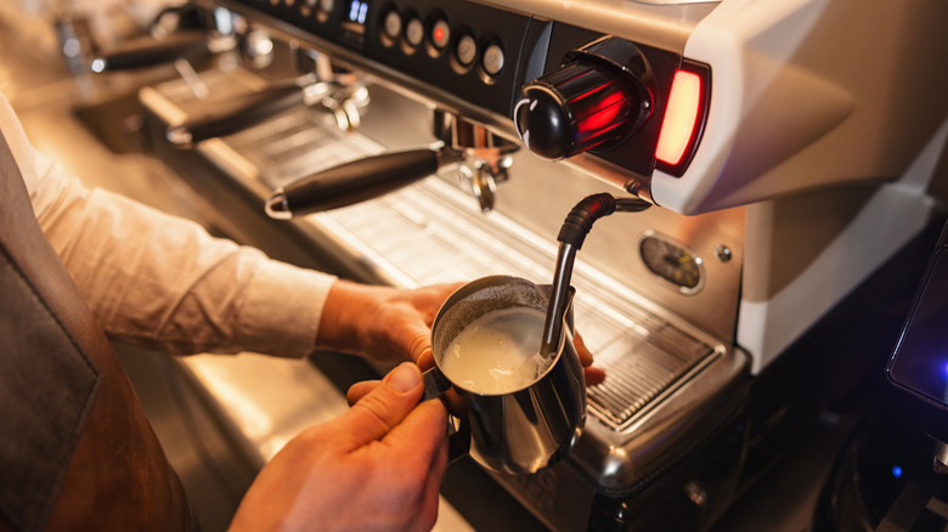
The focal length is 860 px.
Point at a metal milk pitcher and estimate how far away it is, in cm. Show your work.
Position in the image: (525, 407)
Opposite edges: (477, 281), (540, 468)
Span in pixels = √((540 − 477)² + (468 − 281)²) = 197 px
Actual span ≈ 10.3 cm
Distance = focal length × actual span / span in pixels = 860 × 10.3 / 197 = 45.0 cm
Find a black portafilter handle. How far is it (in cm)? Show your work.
Position in the image: (357, 181)
Opposite edges: (265, 208), (460, 152)
Span in pixels = √((460 − 265)² + (208 − 152)²) = 203 px
Actual span ≈ 14.2 cm
Distance = focal length × actual span / span in pixels = 860 × 14.2 / 203 = 60.2 cm
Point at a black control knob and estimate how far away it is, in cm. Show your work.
Position in the image: (585, 101)
Opposite edges: (522, 139), (647, 63)
Span in pixels = √((647 − 522)² + (139 − 63)²) = 146 px
Actual span ≈ 7.3 cm
Distance = focal length × actual span / span in pixels = 860 × 7.3 / 146 = 43.0 cm
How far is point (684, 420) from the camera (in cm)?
54.2
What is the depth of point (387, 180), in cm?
60.6
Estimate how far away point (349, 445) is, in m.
0.42
